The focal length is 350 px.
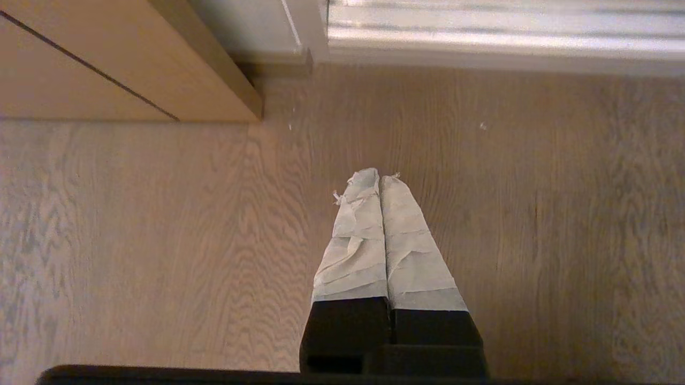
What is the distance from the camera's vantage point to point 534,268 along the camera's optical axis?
0.579 metres

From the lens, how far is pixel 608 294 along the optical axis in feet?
1.863

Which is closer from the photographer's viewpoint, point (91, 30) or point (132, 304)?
point (91, 30)

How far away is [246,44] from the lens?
1.814 ft

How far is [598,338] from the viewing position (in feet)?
1.841

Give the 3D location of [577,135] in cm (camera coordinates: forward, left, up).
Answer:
(59.9, -40.5, 10.9)

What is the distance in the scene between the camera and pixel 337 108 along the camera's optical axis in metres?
0.628

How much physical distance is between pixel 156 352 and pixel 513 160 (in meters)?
0.703

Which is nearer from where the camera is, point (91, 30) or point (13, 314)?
point (91, 30)

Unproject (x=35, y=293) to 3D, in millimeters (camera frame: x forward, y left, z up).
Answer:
(622, 557, -173)

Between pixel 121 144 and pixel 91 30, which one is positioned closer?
pixel 91 30

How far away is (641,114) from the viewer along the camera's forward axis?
596 mm

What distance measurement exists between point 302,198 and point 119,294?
0.369 metres

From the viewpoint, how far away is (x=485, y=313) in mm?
576

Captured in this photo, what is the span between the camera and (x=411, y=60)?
2.020ft

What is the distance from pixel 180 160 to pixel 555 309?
2.293 ft

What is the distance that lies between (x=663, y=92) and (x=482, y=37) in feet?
1.115

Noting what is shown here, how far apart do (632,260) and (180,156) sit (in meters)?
0.801

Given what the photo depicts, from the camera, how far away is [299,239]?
1.982 ft

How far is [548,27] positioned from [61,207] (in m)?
0.902

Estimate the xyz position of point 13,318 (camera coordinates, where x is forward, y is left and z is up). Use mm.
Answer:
(620, 594, -218)
